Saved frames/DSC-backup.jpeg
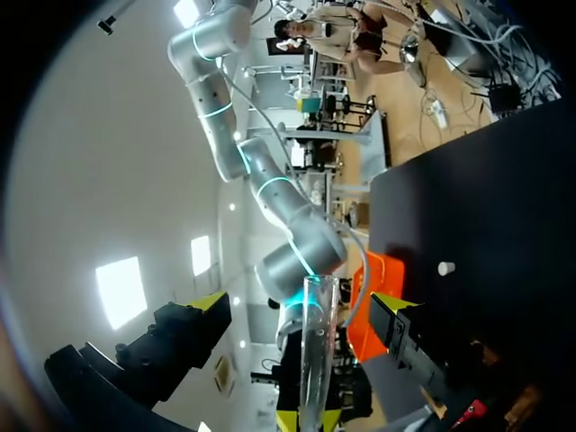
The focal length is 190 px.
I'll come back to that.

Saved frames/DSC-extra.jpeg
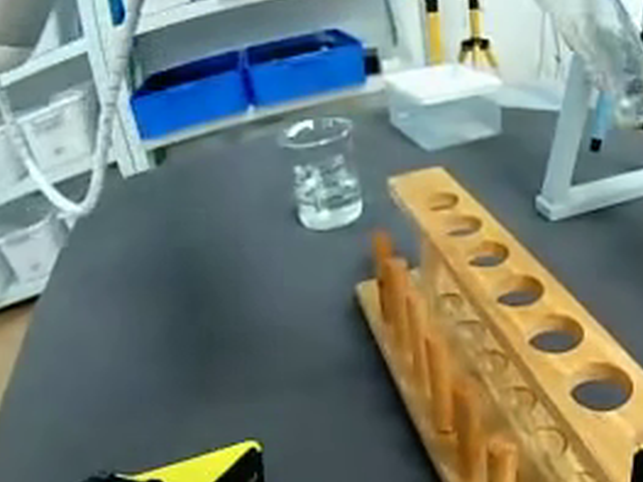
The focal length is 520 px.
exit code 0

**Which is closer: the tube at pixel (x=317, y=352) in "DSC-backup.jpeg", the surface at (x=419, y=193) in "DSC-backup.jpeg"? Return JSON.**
{"estimate": "tube at pixel (x=317, y=352) in \"DSC-backup.jpeg\""}

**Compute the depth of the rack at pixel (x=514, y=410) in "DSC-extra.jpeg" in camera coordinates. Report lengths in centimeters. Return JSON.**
{"estimate_cm": 22.8}

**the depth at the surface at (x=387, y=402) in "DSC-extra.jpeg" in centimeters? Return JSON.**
{"estimate_cm": 27.3}

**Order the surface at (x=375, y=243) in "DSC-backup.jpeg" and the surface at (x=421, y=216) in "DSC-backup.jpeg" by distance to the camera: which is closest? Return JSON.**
{"estimate": "surface at (x=421, y=216) in \"DSC-backup.jpeg\""}

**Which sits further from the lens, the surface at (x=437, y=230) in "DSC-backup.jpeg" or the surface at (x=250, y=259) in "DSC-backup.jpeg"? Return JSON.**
{"estimate": "surface at (x=250, y=259) in \"DSC-backup.jpeg\""}

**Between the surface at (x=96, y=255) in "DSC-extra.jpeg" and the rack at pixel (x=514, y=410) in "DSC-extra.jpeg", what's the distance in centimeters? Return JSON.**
{"estimate_cm": 45.3}

